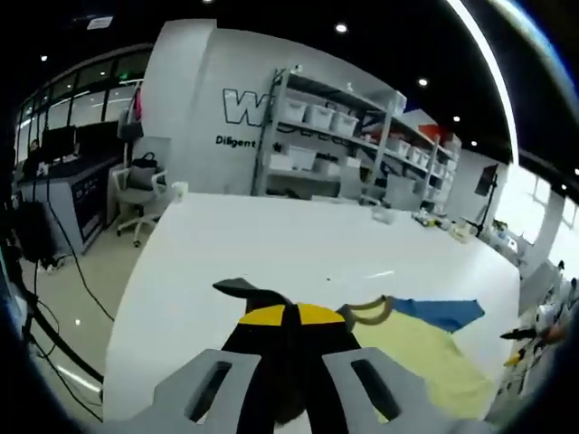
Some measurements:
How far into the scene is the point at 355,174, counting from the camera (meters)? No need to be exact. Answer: About 2.3 m
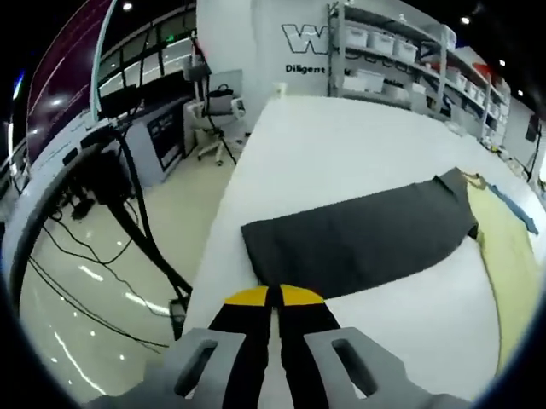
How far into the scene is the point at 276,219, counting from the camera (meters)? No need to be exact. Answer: About 0.2 m
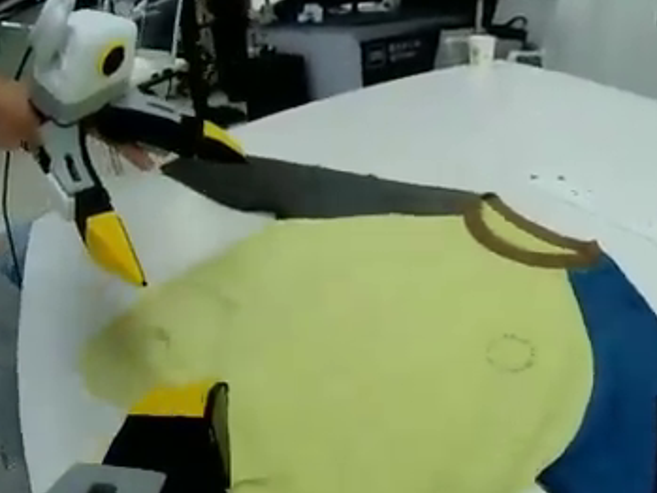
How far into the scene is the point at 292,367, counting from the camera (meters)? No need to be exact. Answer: About 0.3 m
